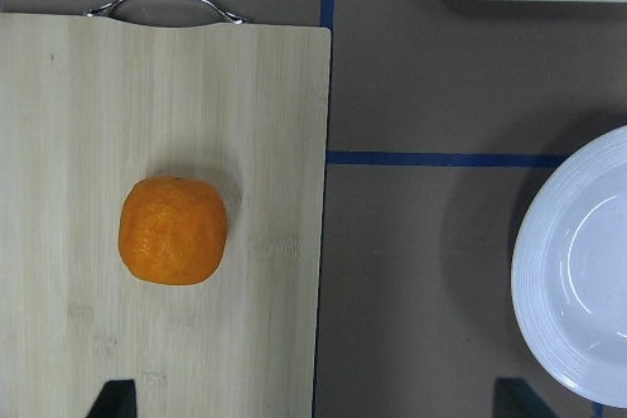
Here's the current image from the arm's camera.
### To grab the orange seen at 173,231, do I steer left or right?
left

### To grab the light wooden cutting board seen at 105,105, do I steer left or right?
left

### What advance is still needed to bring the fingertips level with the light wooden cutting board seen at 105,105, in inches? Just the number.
11.0

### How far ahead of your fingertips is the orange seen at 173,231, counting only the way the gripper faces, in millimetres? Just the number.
213

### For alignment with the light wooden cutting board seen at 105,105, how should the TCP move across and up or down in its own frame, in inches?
left 5.2, up 3.3

